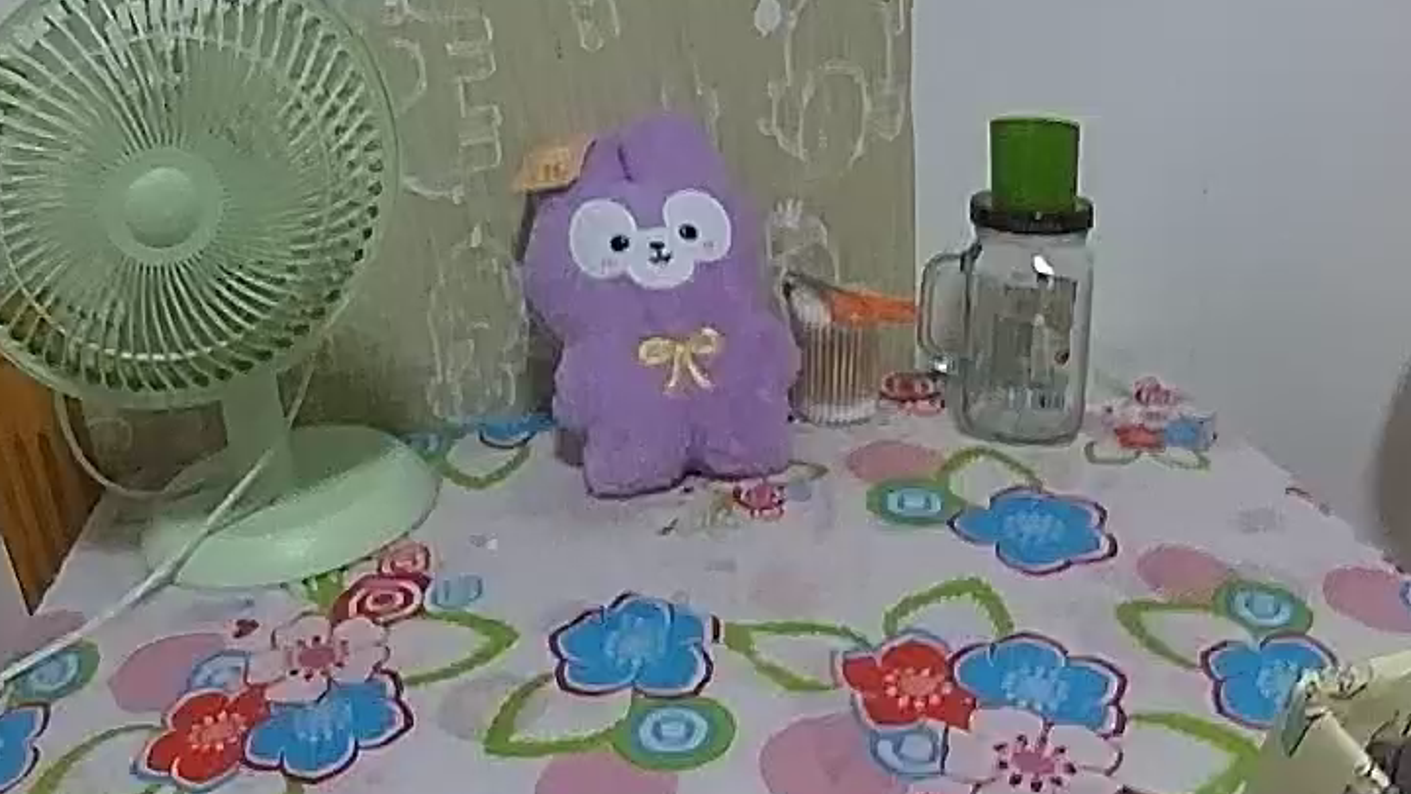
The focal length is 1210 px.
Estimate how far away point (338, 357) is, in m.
0.748
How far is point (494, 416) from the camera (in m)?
0.782
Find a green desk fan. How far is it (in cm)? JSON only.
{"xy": [165, 161], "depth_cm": 45.6}
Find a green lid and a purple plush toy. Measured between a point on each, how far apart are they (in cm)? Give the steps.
Green lid: pixel (1025, 144), depth ≈ 62.8 cm
Purple plush toy: pixel (645, 249), depth ≈ 65.7 cm
Offset in the image plane ≈ 22.0 cm
Depth offset = 65.7 - 62.8 = 2.9 cm
Total distance = sqrt(offset in the image plane^2 + depth offset^2) = sqrt(22.0^2 + 2.9^2) = 22.2 cm
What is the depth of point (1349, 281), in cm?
85.0
